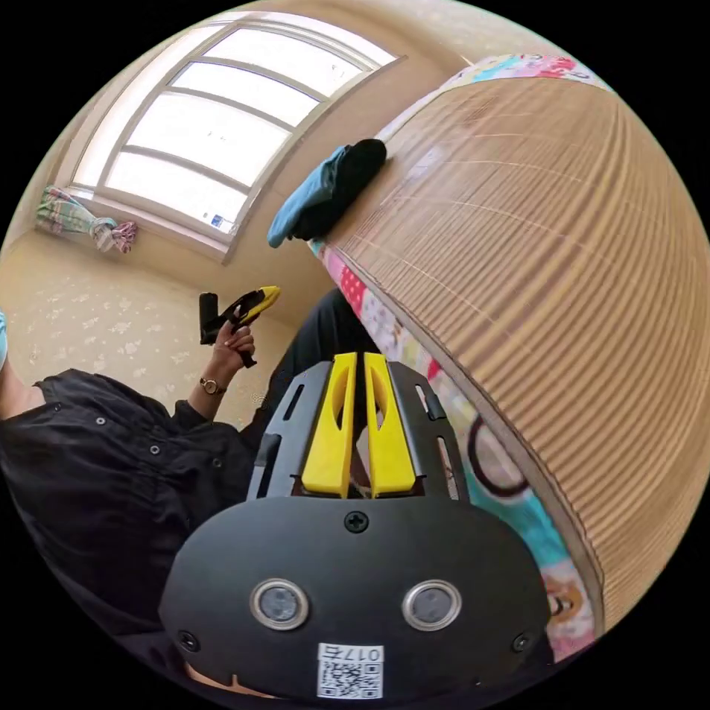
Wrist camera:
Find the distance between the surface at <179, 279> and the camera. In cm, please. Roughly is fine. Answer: 115 cm.
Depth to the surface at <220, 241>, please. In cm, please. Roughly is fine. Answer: 117 cm.
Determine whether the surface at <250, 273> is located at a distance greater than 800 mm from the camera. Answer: Yes.
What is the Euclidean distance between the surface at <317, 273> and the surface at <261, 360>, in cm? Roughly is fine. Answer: 76 cm.
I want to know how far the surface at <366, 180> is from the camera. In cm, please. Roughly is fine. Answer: 47 cm.
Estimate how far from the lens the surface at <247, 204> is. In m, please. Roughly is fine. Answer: 1.07 m.
